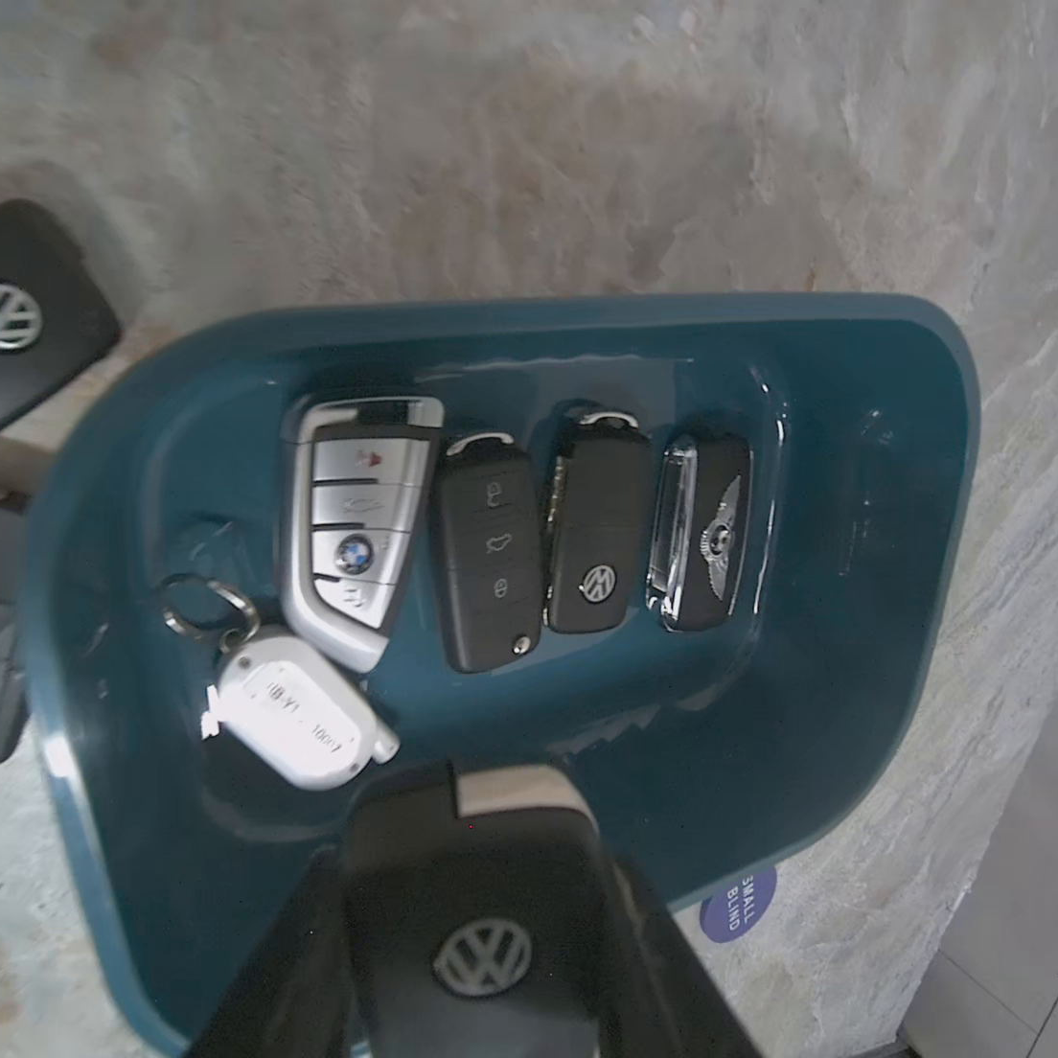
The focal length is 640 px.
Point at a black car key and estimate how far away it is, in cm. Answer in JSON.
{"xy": [485, 517], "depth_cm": 18.0}
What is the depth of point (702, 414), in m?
0.22
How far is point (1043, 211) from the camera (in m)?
0.26
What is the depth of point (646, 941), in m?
0.07
